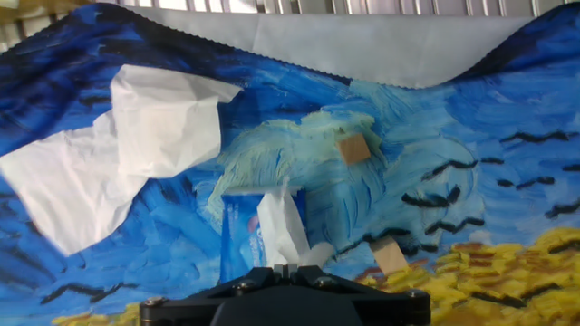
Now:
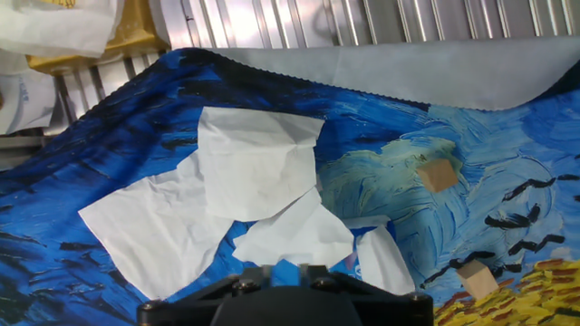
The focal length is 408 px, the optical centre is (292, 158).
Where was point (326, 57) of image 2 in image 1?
[246, 23]
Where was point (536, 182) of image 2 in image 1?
[458, 163]
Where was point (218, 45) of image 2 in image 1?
[141, 4]
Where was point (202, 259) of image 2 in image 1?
[114, 215]
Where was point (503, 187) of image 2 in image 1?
[423, 166]
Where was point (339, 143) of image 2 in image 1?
[259, 112]
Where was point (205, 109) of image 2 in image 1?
[123, 67]
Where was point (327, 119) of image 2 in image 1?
[248, 86]
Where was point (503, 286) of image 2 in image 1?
[417, 265]
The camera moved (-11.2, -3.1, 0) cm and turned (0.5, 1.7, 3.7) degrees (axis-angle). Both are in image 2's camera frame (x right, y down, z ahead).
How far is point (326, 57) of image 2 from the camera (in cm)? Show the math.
Match in image 1: (246, 23)
Lens distortion: small
Without the rotation = (246, 23) rotated by (-0.5, -1.7, -3.7) degrees = (225, 30)
Shift in x = 225 - 326 = -101 px
Pixels from centre = 225 - 292 = -67 px
Depth = (focal length * move right - pixels from centre * move ahead) / shift = (408 * (-11.2) - (-67) * 0) / (-101) = (-4569.6 - 0) / (-101) = -4569.6 / (-101) = 45.2 cm
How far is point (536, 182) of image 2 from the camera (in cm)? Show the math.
Match in image 1: (458, 163)
Lens distortion: small
Without the rotation = (458, 163) rotated by (-0.5, -1.7, -3.7) degrees = (444, 156)
Shift in x = 444 - 536 = -92 px
Pixels from centre = 444 - 292 = 152 px
Depth = (focal length * move right - pixels from centre * move ahead) / shift = (408 * (-11.2) - 152 * 0) / (-92) = (-4569.6 - 0) / (-92) = -4569.6 / (-92) = 49.7 cm
